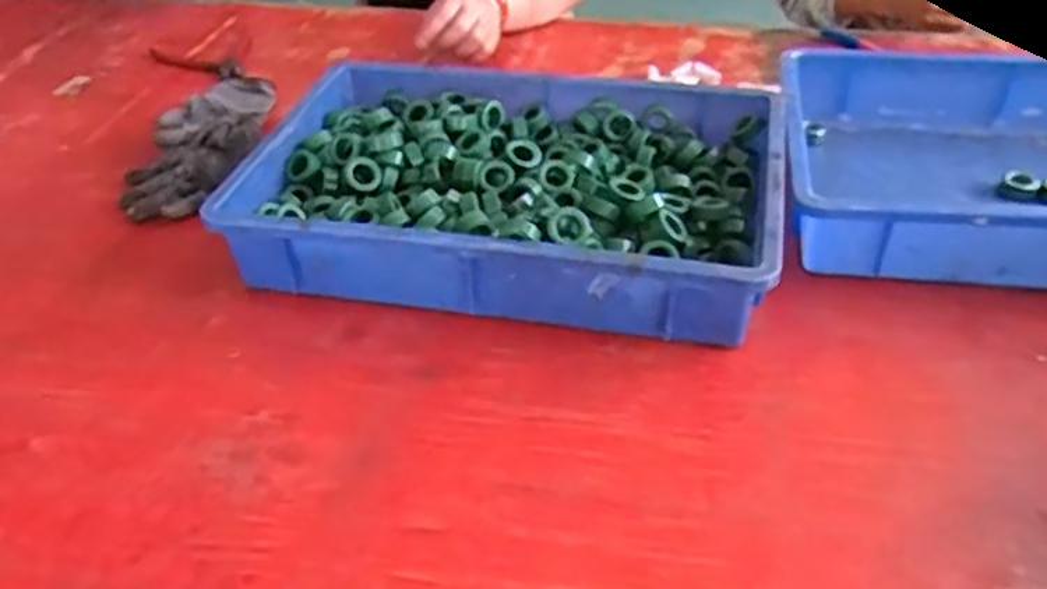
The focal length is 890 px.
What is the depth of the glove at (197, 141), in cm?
90.7
